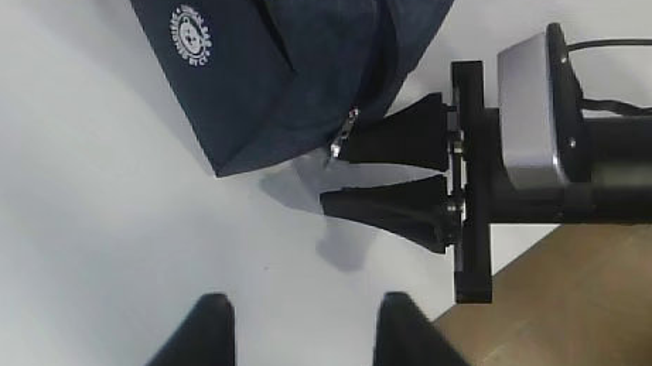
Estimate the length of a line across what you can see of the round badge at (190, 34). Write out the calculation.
Physical size ≈ 3.4 cm
Edge pixels: (181, 5), (201, 65)
Apparent size = √((201 - 181)² + (65 - 5)²) = 63 px
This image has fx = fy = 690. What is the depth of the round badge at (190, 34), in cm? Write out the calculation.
Distance from the camera = focal length · physical size / apparent size = 690 · 3.4 / 63 = 37.2 cm
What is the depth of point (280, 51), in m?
0.321
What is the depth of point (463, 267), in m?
0.308
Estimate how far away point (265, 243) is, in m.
0.435
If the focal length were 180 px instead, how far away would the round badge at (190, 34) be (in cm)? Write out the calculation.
Distance from the camera = focal length · physical size / apparent size = 180 · 3.4 / 63 = 9.7 cm
